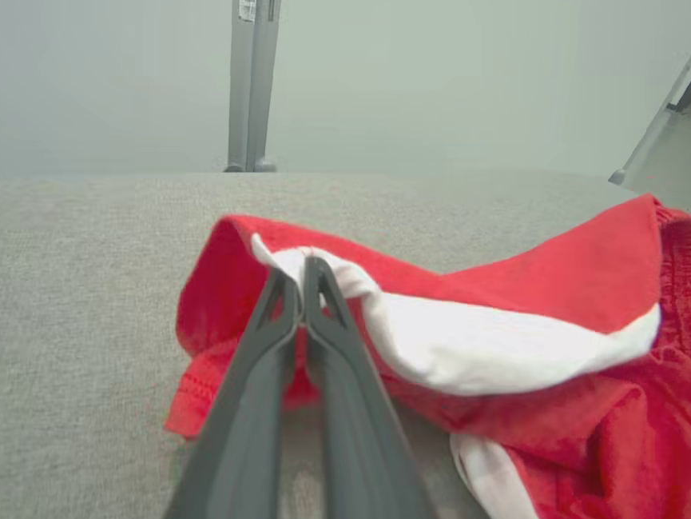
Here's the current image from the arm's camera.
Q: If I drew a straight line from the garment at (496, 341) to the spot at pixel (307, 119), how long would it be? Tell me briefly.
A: Somewhere around 63.8 cm.
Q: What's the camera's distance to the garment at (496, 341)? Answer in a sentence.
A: I'd estimate 12.2 cm.
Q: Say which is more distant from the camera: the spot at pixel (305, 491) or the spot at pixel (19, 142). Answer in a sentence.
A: The farther one is the spot at pixel (19, 142).
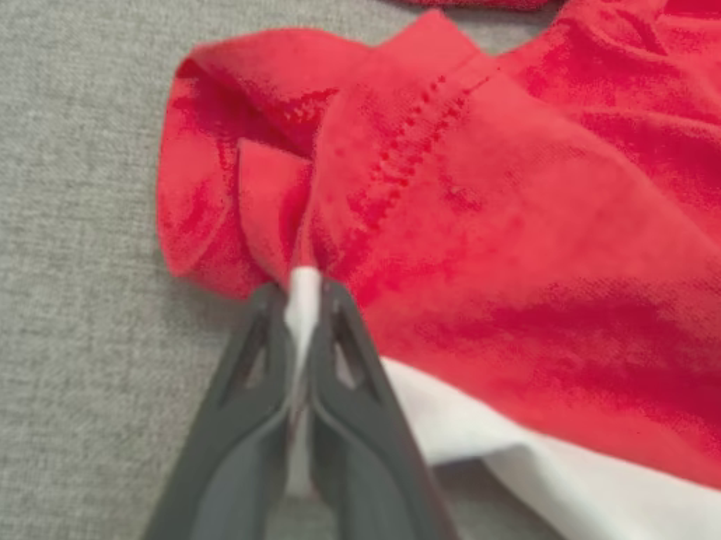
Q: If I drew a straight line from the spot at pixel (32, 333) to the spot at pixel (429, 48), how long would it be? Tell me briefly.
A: Somewhere around 8.6 cm.
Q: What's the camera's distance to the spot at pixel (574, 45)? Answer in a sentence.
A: I'd estimate 16.4 cm.
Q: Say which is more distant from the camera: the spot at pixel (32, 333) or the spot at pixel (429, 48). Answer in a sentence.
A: The farther one is the spot at pixel (429, 48).
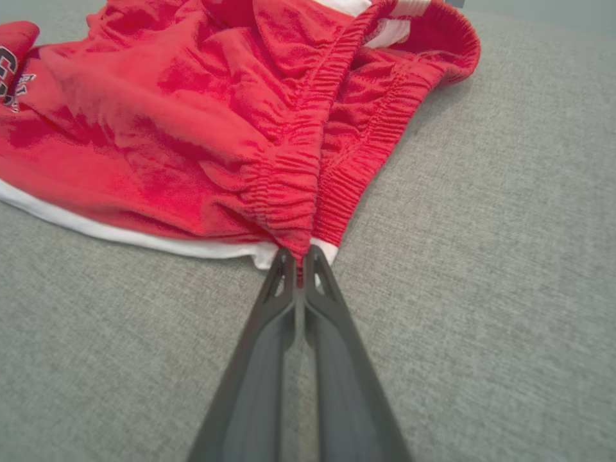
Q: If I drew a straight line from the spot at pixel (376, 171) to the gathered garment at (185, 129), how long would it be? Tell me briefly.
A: Somewhere around 8.1 cm.
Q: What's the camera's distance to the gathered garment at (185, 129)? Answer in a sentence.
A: I'd estimate 12.5 cm.
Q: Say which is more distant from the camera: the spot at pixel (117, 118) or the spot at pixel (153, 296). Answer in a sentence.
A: The farther one is the spot at pixel (117, 118).
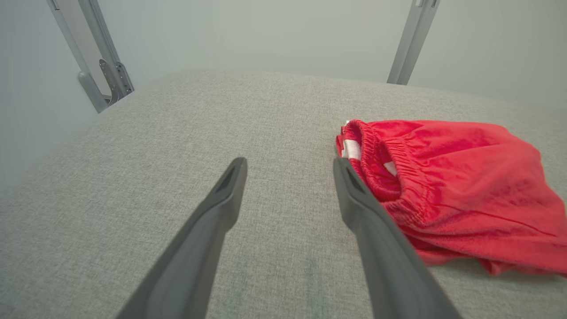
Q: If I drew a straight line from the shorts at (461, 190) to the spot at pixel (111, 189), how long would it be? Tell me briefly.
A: Somewhere around 27.1 cm.
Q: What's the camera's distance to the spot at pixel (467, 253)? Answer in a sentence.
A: I'd estimate 12.9 cm.
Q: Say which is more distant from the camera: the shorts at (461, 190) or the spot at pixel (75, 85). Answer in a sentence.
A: The farther one is the spot at pixel (75, 85).
